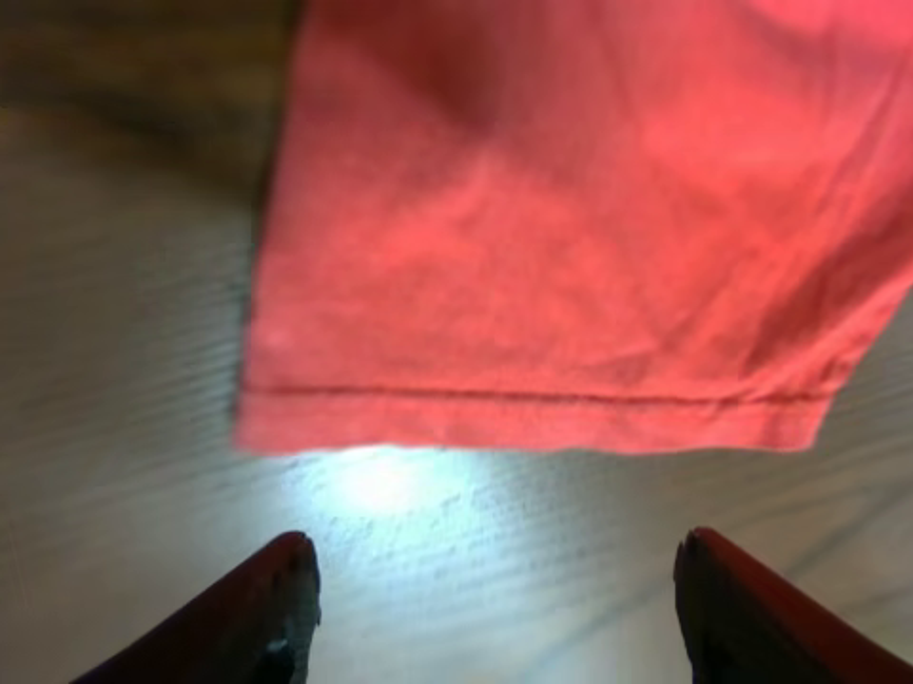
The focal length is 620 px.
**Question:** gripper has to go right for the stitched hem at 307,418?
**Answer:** nope

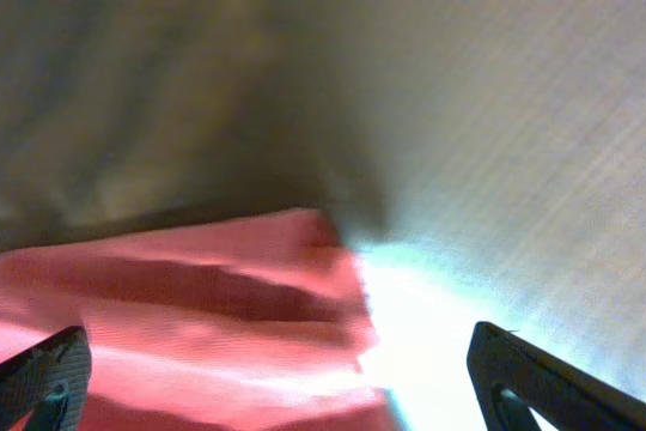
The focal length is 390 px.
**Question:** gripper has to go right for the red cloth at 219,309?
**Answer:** nope

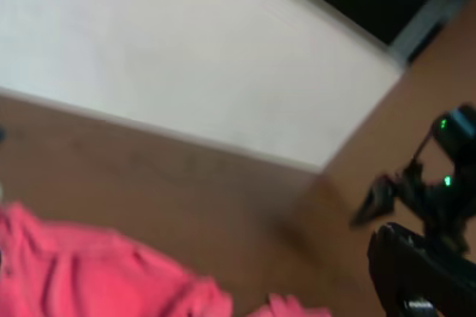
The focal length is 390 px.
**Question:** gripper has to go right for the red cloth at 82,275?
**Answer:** nope

